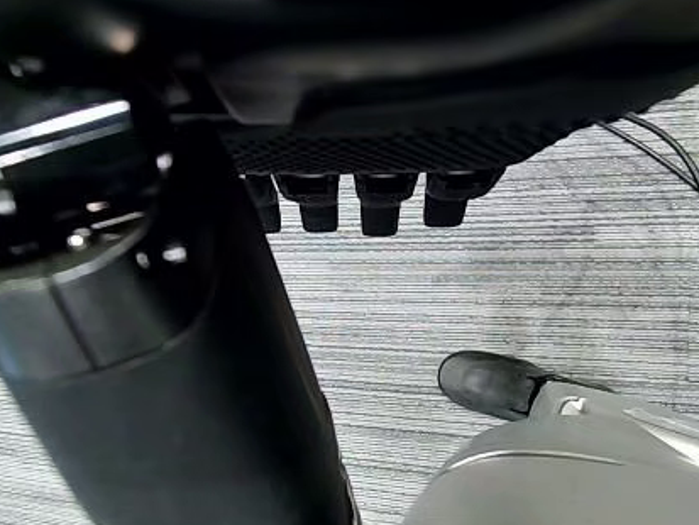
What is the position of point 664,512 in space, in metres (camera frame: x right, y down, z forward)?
(0.074, 0.059, 0.114)

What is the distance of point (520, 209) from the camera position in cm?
59.7

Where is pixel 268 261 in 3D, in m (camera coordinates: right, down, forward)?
(-0.011, 0.000, 0.072)

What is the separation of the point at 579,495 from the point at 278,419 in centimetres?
9.1

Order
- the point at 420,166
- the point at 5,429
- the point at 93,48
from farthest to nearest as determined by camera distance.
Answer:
1. the point at 5,429
2. the point at 420,166
3. the point at 93,48

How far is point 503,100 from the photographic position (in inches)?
2.93

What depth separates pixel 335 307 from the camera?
63.5cm

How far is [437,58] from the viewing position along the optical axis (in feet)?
0.218

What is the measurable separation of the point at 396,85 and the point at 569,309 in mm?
548

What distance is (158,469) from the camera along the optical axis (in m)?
0.064

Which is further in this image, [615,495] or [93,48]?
[615,495]

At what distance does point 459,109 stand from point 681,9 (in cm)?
2.7

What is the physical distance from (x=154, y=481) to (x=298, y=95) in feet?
0.178

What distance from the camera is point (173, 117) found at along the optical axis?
0.066 meters

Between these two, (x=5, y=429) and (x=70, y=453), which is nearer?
(x=70, y=453)

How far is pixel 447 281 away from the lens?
23.72 inches

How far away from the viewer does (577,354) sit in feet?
1.796

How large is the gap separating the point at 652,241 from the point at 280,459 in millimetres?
586

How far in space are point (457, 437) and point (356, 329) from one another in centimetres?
17.5

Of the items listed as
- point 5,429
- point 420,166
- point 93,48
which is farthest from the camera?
point 5,429

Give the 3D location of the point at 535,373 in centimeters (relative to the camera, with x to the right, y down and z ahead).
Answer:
(19.9, 11.9, 53.5)

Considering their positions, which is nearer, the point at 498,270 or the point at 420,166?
the point at 420,166

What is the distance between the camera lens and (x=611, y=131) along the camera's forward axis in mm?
587
